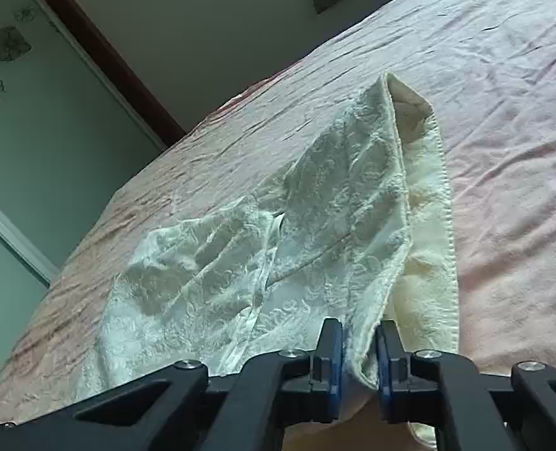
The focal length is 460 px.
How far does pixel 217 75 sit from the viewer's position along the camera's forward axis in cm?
167.4

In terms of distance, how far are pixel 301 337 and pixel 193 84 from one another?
5.470ft

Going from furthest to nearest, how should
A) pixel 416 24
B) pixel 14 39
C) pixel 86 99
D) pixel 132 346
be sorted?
pixel 86 99 > pixel 14 39 > pixel 416 24 > pixel 132 346

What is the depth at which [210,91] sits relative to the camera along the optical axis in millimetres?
1716

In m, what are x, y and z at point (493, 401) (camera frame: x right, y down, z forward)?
(0.036, 0.031, 0.071)

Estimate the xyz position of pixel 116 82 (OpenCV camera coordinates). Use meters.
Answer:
(-0.639, -0.541, 1.694)

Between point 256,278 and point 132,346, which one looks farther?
point 132,346

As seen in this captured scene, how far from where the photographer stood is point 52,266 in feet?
3.899

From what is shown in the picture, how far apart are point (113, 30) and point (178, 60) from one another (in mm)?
293

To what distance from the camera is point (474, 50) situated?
375mm

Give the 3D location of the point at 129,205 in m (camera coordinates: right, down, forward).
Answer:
(-0.264, -0.034, 0.808)

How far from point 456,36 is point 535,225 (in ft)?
1.027

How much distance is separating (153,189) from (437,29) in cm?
51.6

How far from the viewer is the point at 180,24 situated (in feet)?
5.154

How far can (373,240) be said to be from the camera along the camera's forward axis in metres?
0.175

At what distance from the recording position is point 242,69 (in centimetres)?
163.8

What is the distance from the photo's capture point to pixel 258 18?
1.509 metres

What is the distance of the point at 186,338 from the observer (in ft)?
0.928

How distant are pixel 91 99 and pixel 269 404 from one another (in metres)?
1.719

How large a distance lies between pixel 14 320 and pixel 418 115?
113.0 centimetres

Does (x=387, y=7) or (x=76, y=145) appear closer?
(x=387, y=7)

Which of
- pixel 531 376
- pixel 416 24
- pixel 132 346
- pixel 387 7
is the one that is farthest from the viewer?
pixel 387 7
